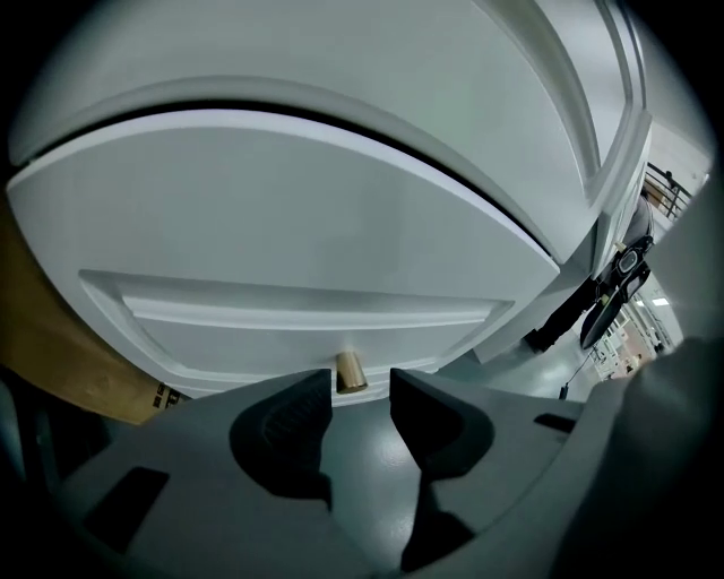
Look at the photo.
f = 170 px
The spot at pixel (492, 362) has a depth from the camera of 763 mm.
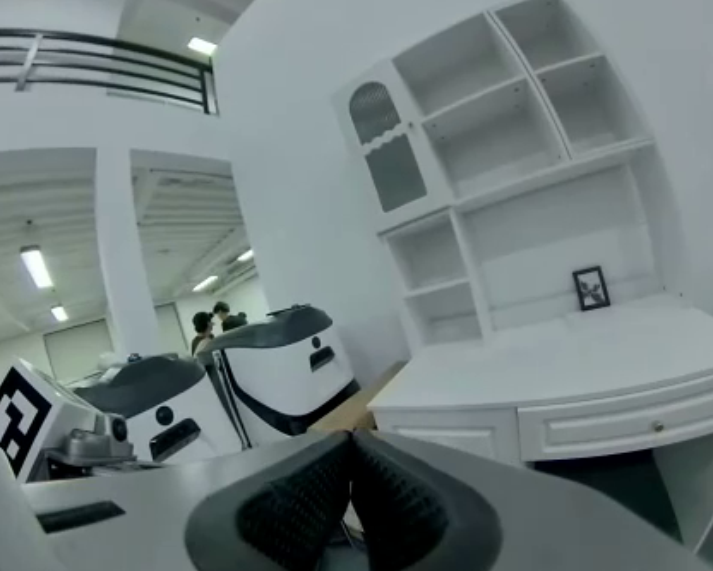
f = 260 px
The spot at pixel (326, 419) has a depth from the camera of 865 mm.
